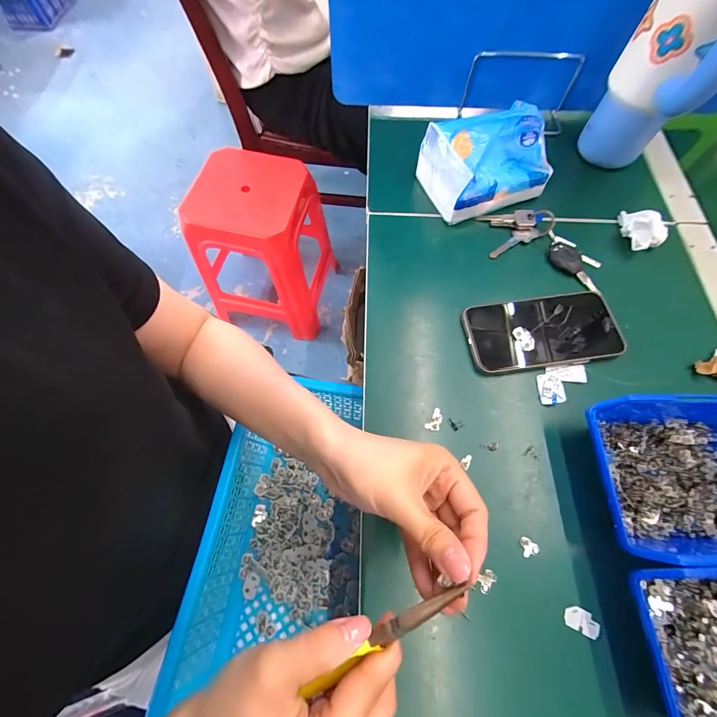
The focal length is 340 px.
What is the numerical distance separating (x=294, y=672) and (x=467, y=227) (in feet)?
1.489

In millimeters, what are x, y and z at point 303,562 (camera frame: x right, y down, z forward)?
(-64, 236, 399)

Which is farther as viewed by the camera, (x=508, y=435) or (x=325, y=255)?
(x=325, y=255)

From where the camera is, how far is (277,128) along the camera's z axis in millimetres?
923

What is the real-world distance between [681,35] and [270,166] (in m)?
0.823

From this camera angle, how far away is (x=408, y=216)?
17.33 inches

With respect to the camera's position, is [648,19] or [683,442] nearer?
[683,442]

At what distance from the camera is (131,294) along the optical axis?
9.69 inches

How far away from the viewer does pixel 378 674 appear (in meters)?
0.187

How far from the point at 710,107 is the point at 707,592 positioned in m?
0.647

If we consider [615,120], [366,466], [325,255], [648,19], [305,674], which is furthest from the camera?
[325,255]

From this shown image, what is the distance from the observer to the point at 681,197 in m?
0.452

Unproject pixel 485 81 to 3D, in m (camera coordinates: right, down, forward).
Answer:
(0.191, -0.420, 0.504)

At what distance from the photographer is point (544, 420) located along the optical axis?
34.0 cm

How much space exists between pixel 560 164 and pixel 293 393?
1.631ft

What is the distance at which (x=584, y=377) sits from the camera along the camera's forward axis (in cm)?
35.4

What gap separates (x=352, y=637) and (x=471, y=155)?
0.439 m

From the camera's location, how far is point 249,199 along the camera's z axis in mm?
860

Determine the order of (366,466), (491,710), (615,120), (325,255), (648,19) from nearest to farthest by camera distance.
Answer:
1. (366,466)
2. (491,710)
3. (648,19)
4. (615,120)
5. (325,255)

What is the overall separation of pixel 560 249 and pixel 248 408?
1.306 feet

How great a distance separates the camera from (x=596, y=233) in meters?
0.433

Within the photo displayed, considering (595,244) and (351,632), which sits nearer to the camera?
(351,632)

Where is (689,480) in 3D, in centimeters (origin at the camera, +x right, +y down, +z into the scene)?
(29.3, 10.7, 30.1)
